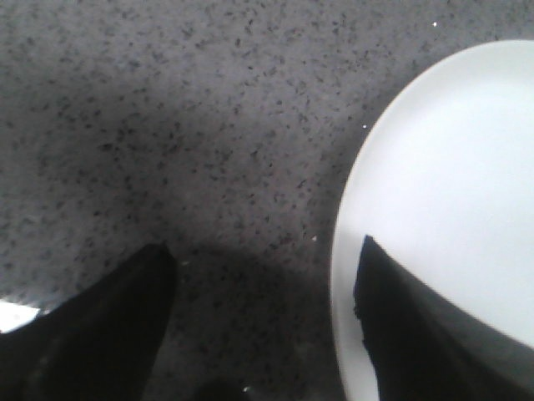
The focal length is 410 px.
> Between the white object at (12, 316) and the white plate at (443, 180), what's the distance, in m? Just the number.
0.157
